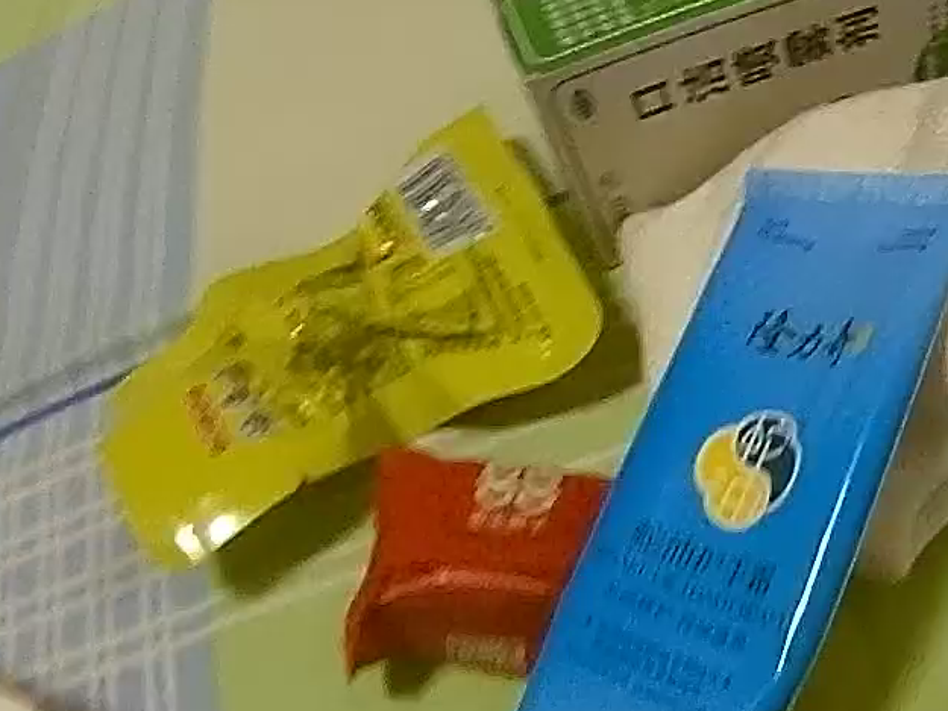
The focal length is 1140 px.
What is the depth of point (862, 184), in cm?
17.0
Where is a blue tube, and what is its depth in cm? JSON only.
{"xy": [713, 566], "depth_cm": 16.2}
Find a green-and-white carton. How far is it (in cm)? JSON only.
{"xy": [807, 3], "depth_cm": 19.0}
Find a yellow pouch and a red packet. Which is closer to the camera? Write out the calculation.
Yellow pouch: pixel (352, 337), depth ≈ 22.2 cm
Red packet: pixel (470, 558), depth ≈ 18.4 cm
Compare the depths: 18.4 < 22.2
Closer to the camera: red packet
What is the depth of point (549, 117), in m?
0.20
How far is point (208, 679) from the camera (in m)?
0.21
